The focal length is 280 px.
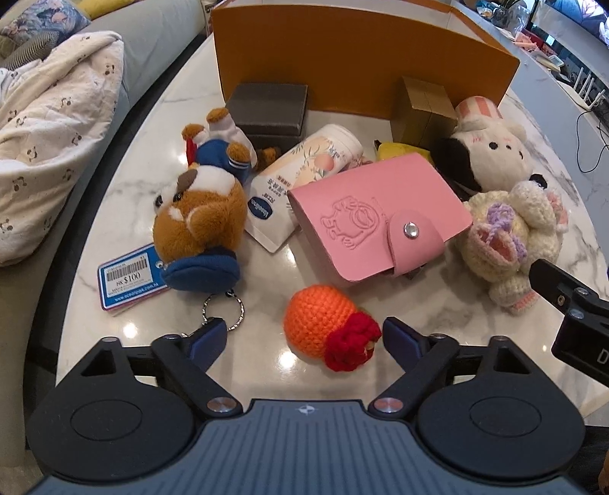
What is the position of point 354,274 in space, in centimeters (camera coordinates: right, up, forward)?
(2.3, -1.0, 13.3)

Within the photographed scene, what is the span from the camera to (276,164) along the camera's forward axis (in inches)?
7.90

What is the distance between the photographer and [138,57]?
1.619 ft

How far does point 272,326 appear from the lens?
0.561ft

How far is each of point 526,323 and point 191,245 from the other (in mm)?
243

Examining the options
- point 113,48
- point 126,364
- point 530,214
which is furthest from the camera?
point 113,48

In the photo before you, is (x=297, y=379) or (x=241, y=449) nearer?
(x=241, y=449)

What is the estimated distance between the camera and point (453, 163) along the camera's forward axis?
0.633 feet

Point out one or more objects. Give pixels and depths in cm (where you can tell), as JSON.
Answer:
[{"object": "gold box", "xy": [423, 107], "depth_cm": 18.7}, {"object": "dark grey box", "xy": [268, 110], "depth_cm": 21.4}, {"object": "red yarn tuft", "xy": [353, 341], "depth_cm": 12.2}, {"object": "keyring", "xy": [202, 213]}]

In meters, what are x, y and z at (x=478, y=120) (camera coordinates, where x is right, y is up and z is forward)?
(0.139, 0.108, 0.180)

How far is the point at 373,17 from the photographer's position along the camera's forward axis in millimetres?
162

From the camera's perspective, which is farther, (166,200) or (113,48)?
(113,48)

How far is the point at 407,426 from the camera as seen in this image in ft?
0.171

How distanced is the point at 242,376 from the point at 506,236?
17.7 centimetres

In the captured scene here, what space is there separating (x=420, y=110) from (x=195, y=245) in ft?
0.609

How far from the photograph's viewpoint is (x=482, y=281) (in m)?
0.186

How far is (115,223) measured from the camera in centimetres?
19.9
